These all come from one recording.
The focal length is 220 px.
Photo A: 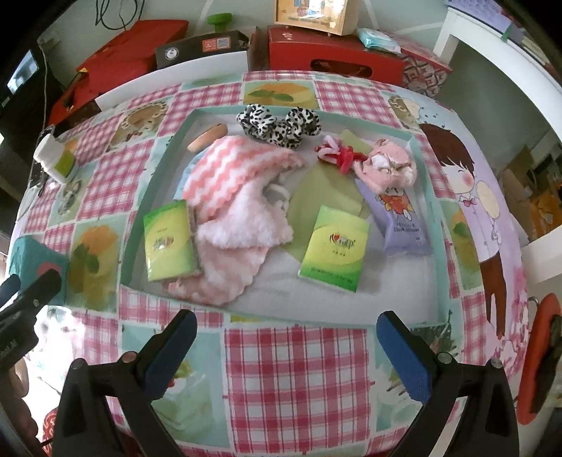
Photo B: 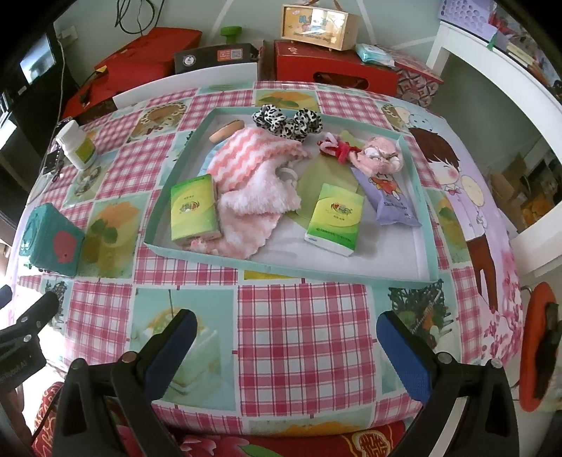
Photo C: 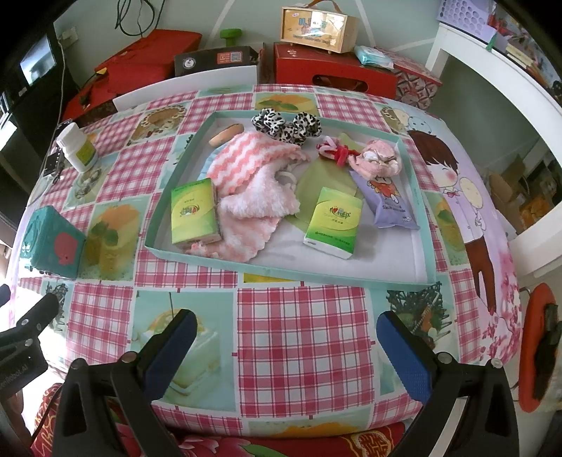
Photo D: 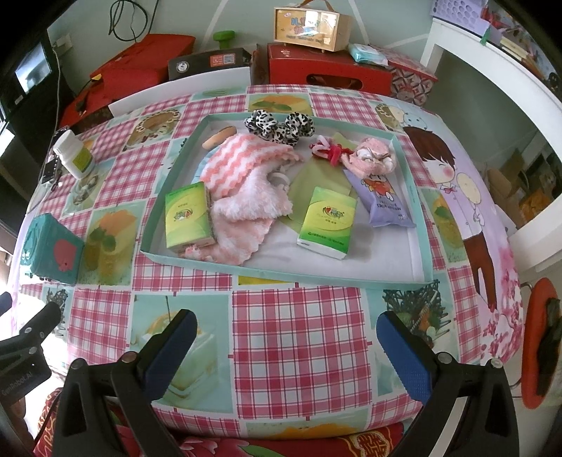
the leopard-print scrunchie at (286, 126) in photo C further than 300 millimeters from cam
no
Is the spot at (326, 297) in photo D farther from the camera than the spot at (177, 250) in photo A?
yes
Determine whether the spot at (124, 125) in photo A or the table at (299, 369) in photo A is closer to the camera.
table at (299, 369) in photo A
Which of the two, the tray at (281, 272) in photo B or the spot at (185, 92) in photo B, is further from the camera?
spot at (185, 92) in photo B
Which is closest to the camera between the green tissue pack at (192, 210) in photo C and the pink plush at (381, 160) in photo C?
green tissue pack
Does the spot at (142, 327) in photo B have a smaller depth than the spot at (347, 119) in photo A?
yes
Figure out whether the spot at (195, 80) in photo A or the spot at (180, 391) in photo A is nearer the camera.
spot at (180, 391) in photo A
